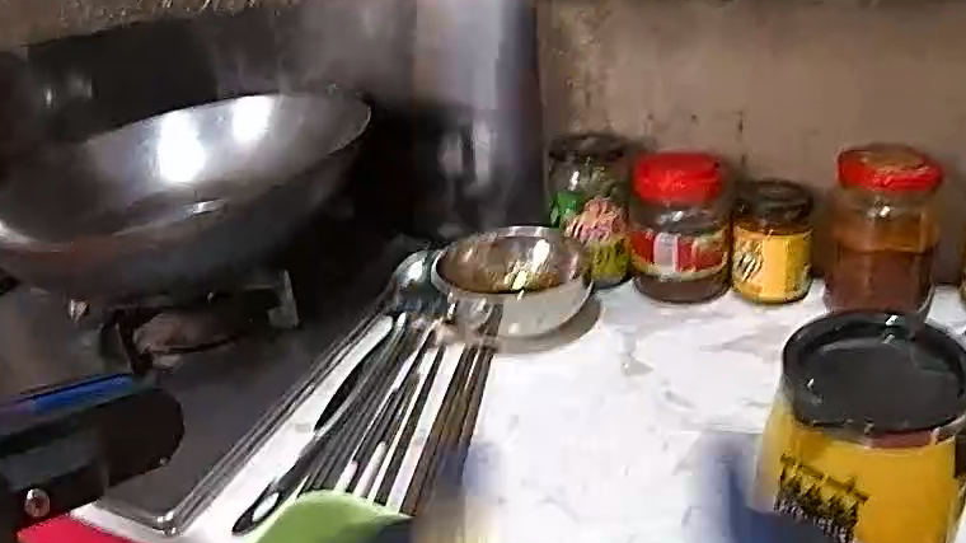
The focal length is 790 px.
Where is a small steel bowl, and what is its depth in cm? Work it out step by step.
Position in the image: (517, 274)
Opposite edges: (451, 297), (584, 269)
Span in the image = sqrt((584 - 451)**2 + (297 - 269)**2) = 136 px
Real span ~ 10.4 cm
Distance from the camera = focal length * real span / span in the image = 790 * 10.4 / 136 = 60.4 cm
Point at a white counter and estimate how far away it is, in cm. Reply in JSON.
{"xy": [617, 401], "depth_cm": 53.4}
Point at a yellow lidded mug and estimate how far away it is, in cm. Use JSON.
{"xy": [858, 480], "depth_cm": 29.1}
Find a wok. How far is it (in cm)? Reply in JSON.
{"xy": [173, 187], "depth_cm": 68.6}
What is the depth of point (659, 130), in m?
0.663
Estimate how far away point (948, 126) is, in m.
0.594
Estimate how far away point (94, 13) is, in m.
0.759
